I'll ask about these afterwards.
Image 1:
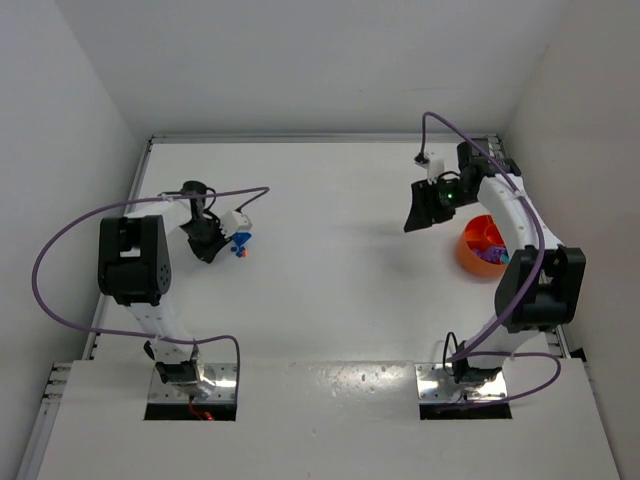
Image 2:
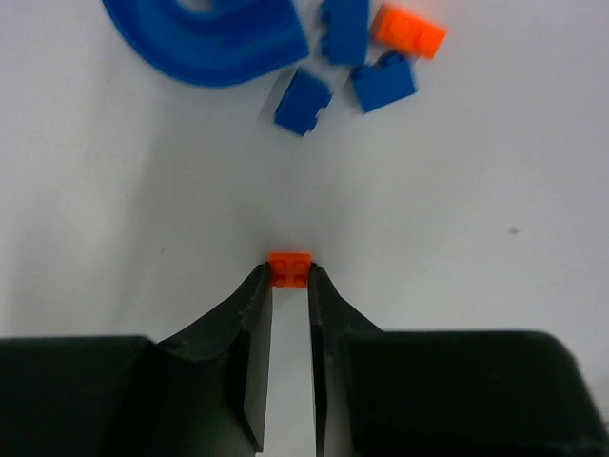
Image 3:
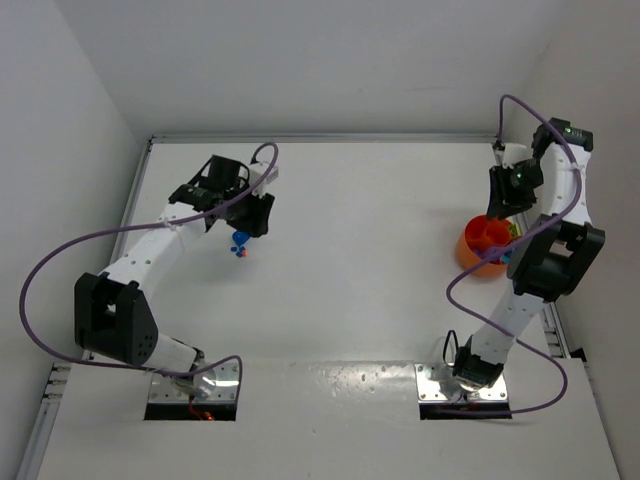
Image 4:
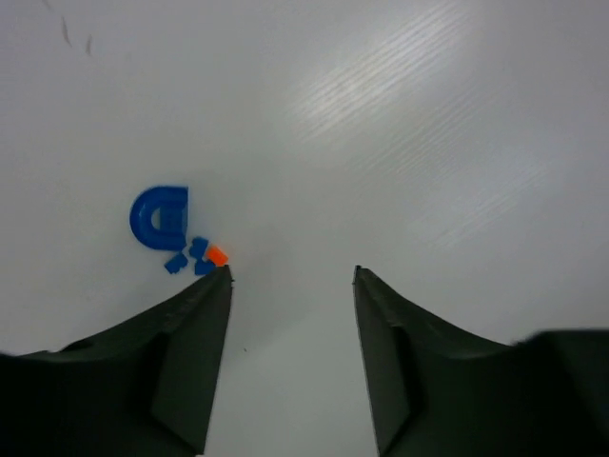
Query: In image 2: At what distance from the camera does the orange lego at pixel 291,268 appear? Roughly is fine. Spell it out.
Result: fourteen centimetres
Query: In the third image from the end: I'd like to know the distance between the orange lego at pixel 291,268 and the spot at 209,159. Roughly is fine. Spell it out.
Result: five centimetres
